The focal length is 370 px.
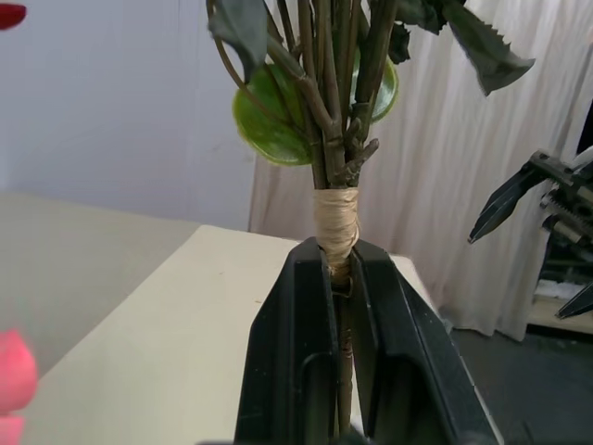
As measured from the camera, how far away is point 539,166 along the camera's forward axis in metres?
0.248

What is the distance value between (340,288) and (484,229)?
0.661ft

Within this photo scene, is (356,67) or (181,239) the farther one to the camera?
(181,239)

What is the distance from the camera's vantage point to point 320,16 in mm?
80

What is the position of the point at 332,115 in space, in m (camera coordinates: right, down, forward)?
(0.008, -0.025, 0.084)

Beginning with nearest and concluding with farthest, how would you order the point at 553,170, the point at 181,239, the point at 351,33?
the point at 351,33 → the point at 553,170 → the point at 181,239

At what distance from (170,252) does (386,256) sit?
52.0 centimetres

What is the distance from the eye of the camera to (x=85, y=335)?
35.9cm

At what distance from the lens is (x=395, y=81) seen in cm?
9.5

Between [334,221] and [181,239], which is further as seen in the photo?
[181,239]

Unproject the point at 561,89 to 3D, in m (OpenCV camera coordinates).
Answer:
(0.956, -0.488, 1.297)

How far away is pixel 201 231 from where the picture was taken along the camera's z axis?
65.9cm

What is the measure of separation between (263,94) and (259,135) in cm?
1.1

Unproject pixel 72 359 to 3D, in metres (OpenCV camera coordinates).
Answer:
(-0.203, 0.123, 0.327)

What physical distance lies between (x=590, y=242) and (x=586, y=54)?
142.2 centimetres

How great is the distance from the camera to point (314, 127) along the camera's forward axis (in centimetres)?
8.6

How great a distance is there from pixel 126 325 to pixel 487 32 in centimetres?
40.1

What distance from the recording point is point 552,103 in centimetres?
131.4

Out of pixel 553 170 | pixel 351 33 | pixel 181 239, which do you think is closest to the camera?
pixel 351 33

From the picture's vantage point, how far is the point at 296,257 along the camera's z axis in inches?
3.34

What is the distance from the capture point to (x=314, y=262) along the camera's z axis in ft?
0.270

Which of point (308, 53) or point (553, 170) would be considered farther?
point (553, 170)

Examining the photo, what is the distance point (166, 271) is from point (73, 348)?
17.4 centimetres
